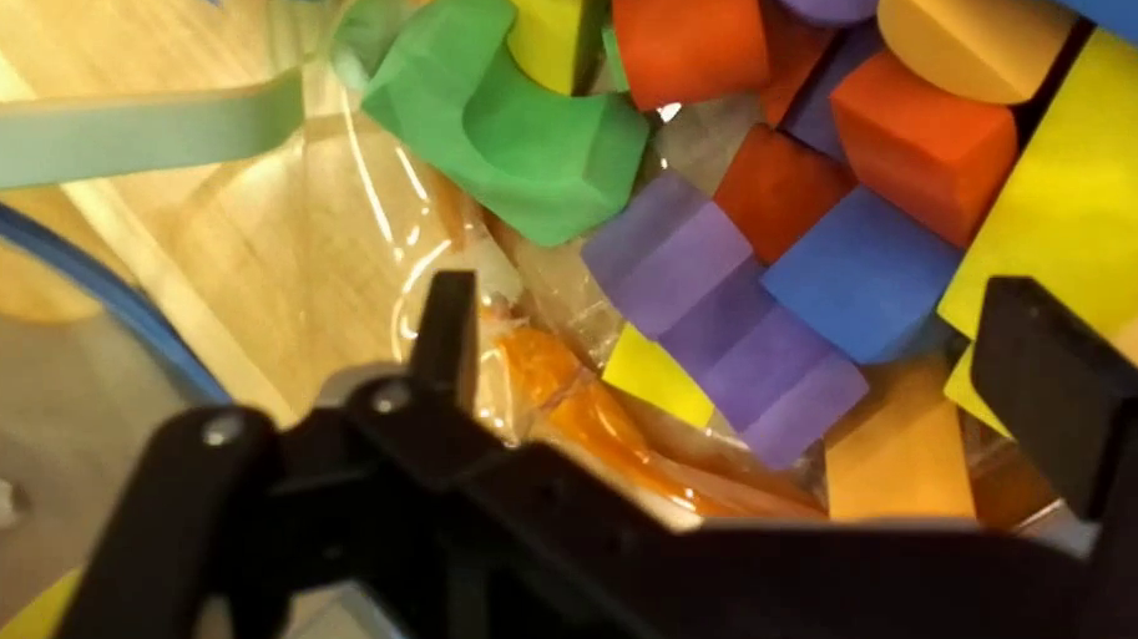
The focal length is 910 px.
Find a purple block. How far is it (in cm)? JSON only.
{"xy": [668, 247], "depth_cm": 23.2}
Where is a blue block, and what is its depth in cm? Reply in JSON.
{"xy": [863, 274], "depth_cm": 22.7}
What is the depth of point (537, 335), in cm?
29.2
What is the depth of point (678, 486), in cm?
29.4
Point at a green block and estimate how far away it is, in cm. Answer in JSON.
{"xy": [536, 147], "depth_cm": 26.7}
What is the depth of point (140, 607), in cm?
8.0
